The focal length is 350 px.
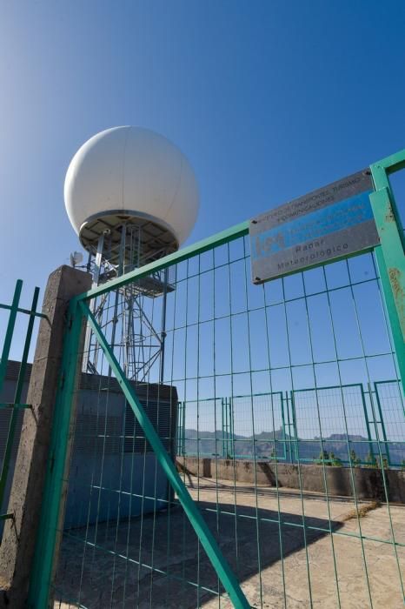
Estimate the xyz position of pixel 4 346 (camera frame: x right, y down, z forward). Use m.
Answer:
(-1.47, 0.31, 2.57)

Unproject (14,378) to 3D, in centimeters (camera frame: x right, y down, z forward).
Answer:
(-260, 101, 478)

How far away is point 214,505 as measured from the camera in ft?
21.0

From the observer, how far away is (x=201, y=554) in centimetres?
393

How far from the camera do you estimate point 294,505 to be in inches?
253

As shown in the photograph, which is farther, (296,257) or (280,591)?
(280,591)

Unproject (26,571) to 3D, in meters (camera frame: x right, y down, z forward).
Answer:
(-1.22, 1.84, 2.40)

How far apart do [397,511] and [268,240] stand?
641cm

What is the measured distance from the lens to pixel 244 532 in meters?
4.81

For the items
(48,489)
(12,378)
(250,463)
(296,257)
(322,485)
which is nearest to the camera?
(296,257)

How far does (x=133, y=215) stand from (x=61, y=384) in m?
8.01

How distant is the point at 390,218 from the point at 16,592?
317cm

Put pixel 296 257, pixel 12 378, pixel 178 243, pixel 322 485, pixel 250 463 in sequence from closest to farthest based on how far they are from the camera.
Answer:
pixel 296 257 < pixel 12 378 < pixel 322 485 < pixel 250 463 < pixel 178 243

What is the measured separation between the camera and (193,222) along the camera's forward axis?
12000mm

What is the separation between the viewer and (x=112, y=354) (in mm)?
2355

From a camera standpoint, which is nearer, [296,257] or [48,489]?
[296,257]

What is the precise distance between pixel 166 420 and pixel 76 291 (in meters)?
4.08

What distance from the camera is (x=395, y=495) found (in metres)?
6.68

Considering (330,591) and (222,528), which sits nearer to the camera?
(330,591)

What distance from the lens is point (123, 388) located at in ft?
7.20

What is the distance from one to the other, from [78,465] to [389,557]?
402 centimetres

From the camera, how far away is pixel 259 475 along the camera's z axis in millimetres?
9250

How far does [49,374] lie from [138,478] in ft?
12.7
